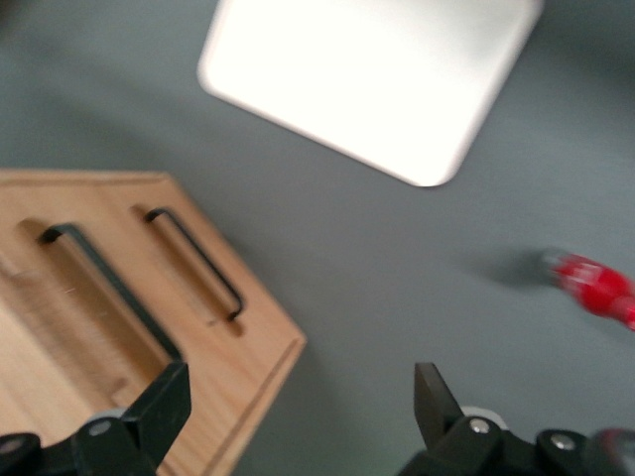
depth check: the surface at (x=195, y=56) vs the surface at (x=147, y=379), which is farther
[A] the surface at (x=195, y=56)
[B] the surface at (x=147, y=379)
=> [A] the surface at (x=195, y=56)
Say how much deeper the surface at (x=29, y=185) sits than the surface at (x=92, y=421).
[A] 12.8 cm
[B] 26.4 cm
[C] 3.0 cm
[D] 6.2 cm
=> [B] 26.4 cm
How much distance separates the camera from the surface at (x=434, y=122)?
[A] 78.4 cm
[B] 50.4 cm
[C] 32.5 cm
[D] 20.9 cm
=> [B] 50.4 cm
